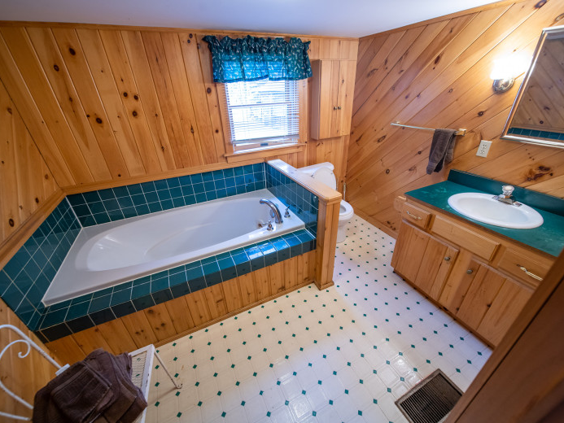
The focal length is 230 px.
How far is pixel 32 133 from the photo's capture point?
1557 millimetres

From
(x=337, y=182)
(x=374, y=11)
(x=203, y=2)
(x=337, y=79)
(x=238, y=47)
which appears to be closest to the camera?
(x=203, y=2)

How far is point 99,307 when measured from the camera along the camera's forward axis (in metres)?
1.29

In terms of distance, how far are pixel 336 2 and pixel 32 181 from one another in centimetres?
220

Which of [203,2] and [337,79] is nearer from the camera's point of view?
[203,2]

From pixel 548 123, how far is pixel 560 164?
0.25m

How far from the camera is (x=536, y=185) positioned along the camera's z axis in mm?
1468

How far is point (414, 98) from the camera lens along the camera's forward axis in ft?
6.66

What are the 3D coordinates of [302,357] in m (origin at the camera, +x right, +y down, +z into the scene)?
(0.13, 0.95, 1.49)

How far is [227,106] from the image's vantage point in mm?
2041

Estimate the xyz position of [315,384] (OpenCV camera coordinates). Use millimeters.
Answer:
(195, 1024, 1360)

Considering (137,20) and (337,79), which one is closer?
(137,20)

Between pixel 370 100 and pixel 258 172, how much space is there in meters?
1.40

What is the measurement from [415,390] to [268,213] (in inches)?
65.9

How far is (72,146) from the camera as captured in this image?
1.70 meters

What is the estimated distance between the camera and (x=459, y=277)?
1519 millimetres

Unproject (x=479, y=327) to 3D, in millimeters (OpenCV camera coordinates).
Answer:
(1259, 741, 1486)

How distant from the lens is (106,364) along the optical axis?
3.05 feet

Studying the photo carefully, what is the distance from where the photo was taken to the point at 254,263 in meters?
1.64

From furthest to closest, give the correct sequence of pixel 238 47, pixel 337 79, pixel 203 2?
pixel 337 79
pixel 238 47
pixel 203 2

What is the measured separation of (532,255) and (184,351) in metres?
2.07

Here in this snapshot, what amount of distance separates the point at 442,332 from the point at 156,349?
1988mm

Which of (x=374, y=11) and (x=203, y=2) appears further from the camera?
(x=374, y=11)
